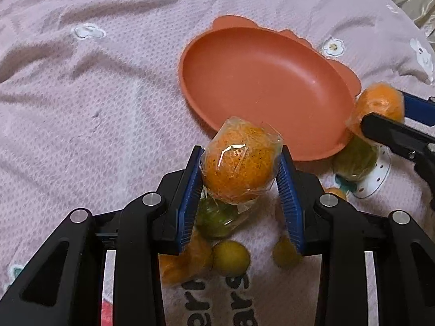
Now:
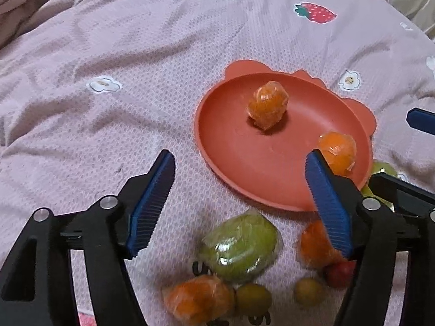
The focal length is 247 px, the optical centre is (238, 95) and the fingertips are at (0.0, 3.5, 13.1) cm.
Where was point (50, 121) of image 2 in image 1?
[31, 67]
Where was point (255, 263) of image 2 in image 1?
[233, 217]
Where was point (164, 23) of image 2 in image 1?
out of view
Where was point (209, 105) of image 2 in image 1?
[193, 54]
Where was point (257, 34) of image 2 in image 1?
out of view
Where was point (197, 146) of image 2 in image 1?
[177, 92]
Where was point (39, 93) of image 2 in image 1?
[22, 38]
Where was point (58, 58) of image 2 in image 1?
[44, 6]
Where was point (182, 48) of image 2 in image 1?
[169, 1]
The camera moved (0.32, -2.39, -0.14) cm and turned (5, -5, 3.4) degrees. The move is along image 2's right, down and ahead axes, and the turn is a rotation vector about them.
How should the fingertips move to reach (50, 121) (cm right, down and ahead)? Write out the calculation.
Same point in image 1: (31, 67)
Lens distortion: too large to triangulate
Estimated depth ~ 17.8 cm
Right of the camera ~ -17.4 cm
Down from the camera ~ 2.4 cm
Offset = (right, down, depth) - fingertips = (-17.4, 2.4, 17.8) - (0.0, 3.5, 13.1) = (-17.4, -1.1, 4.7) cm
If I closed now, would that point be between the fingertips? no
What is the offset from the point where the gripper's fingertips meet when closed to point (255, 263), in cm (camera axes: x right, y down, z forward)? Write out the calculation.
Same point in image 1: (233, 217)
Lens distortion: too large to triangulate
Estimated depth ~ 12.8 cm
Right of the camera ~ 1.1 cm
Down from the camera ~ 10.6 cm
Offset = (right, down, depth) - fingertips = (1.1, 10.6, 12.8) - (0.0, 3.5, 13.1) = (1.1, 7.1, -0.3) cm
If I closed now, would that point be between the fingertips? no
